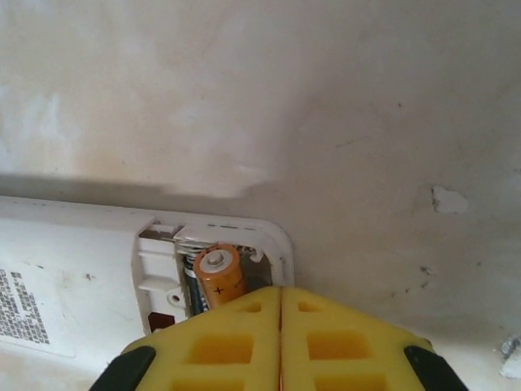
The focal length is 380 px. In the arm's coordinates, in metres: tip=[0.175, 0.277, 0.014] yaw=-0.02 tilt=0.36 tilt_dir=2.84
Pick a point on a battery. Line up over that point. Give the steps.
Battery: at (218, 273)
Spot straight below the gripper: (290, 287)
Error right in the picture ≈ -0.011 m
Error up in the picture ≈ 0.013 m
Picture right, in the arm's axes = (cos(yaw), sin(yaw)) = (cos(-0.02), sin(-0.02)) = (1.000, -0.020)
Picture up, in the arm's axes = (-sin(yaw), cos(yaw)) = (0.020, 1.000)
Move = error right * picture right + error up * picture up = -0.011 * (1.000, -0.020) + 0.013 * (0.020, 1.000) = (-0.011, 0.013) m
Target = tip + move = (0.175, 0.277) + (-0.011, 0.013) = (0.164, 0.290) m
Distance to move = sqrt((-0.011)^2 + 0.013^2) = 0.017 m
Already lined up (within 0.02 m)? 0.017 < 0.02, so yes
